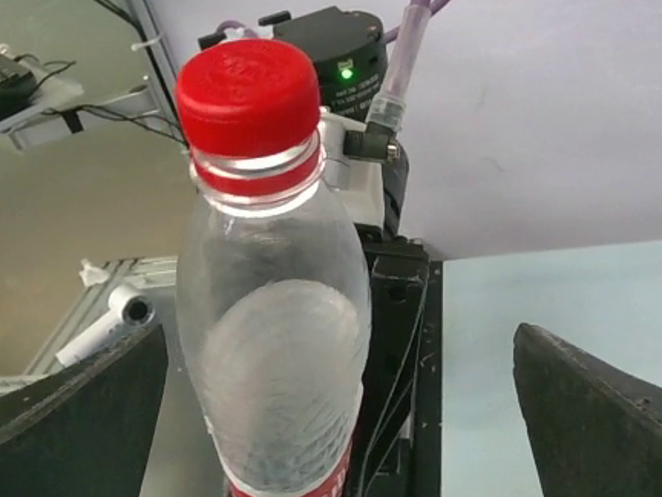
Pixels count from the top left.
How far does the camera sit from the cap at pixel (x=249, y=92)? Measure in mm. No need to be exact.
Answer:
132 millimetres.
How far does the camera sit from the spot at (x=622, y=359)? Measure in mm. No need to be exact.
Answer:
663 millimetres.
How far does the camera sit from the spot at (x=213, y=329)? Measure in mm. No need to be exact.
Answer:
169 millimetres.
